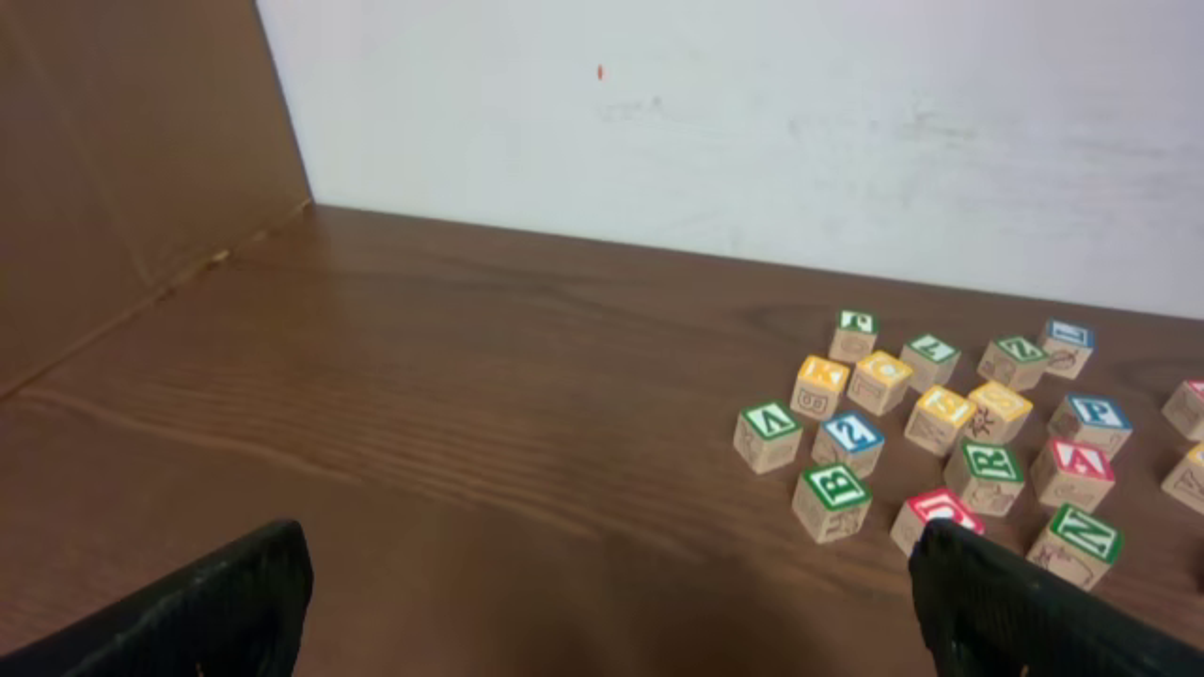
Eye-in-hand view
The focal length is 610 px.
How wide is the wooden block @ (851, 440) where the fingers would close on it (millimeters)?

around 36 millimeters

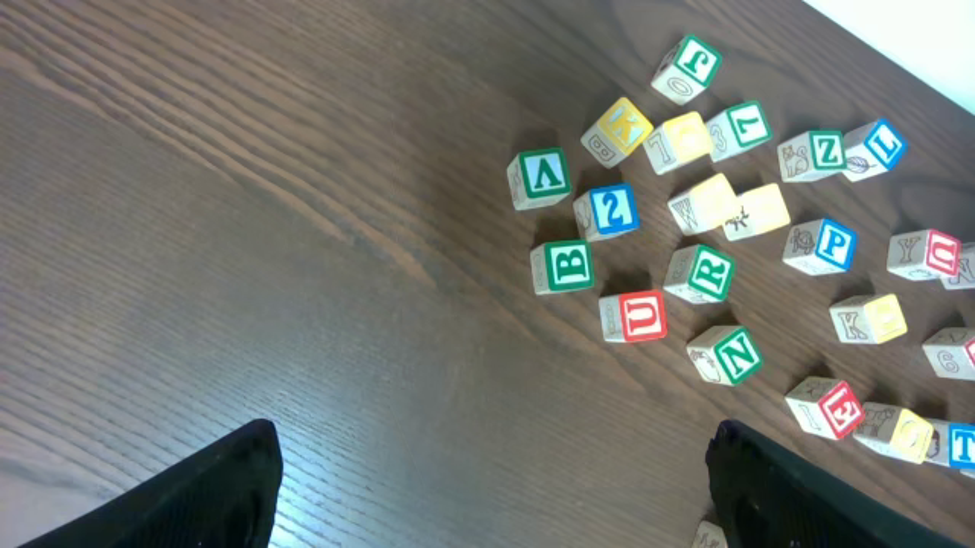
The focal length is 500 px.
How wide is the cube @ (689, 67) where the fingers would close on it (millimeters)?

around 36 millimeters

